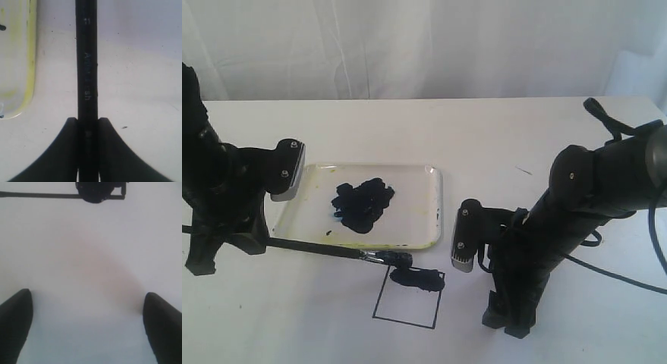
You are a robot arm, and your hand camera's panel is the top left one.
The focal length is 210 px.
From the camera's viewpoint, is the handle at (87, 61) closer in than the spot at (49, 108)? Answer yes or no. Yes
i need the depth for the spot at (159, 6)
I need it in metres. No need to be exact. I'd estimate 0.18 m.
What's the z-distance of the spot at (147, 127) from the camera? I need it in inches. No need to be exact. The depth is 8 in.
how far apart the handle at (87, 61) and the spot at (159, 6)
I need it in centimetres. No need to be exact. Straight line: 11 cm.
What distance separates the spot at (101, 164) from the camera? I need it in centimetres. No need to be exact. Close to 10 cm.
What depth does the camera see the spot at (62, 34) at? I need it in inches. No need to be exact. Maybe 7 in.
